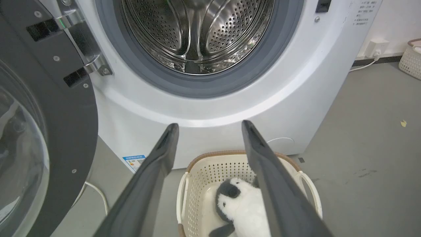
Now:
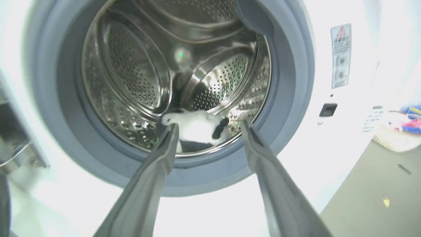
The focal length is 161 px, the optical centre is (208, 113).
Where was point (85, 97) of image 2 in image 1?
[127, 24]
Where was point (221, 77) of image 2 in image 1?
[236, 9]
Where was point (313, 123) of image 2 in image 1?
[311, 21]
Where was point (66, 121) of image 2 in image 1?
[122, 34]
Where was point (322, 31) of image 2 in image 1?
out of view
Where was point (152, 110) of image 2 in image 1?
[175, 51]
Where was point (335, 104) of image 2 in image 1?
[329, 0]
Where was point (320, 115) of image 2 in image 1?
[316, 11]
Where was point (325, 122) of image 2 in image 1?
[321, 19]
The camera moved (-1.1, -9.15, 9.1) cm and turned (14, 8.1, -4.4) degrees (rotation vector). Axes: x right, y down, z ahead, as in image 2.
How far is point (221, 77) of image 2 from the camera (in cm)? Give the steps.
In image 1: (236, 9)
Lens distortion: small
With the camera's turn undone = (236, 9) rotated by (-14, -8.1, 4.4) degrees = (217, 60)
Disparity in y = 60 - 77 = -17 px
Pixels from centre = 60 - 113 = -53 px
Depth = (focal length * move down - pixels from centre * move ahead) / disparity = (161 * (-9.15) - (-53) * 9.1) / (-17) = (-1473.15 - (-482.3)) / (-17) = -990.85 / (-17) = 58.3 cm
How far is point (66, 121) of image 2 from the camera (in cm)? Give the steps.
In image 1: (122, 34)
Lens distortion: small
With the camera's turn undone = (122, 34) rotated by (-14, -8.1, 4.4) degrees = (105, 67)
Disparity in y = 67 - 121 = -54 px
Pixels from centre = 67 - 113 = -46 px
Depth = (focal length * move down - pixels from centre * move ahead) / disparity = (161 * (-9.15) - (-46) * 9.1) / (-54) = (-1473.15 - (-418.6)) / (-54) = -1054.55 / (-54) = 19.5 cm
